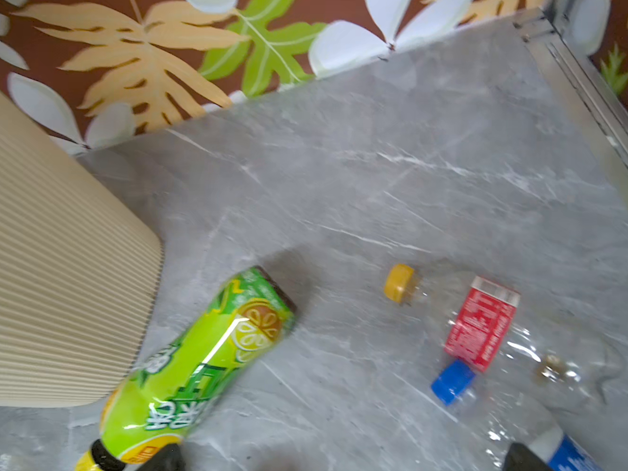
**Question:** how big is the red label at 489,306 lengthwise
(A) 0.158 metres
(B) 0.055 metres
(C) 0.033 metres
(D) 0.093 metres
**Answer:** B

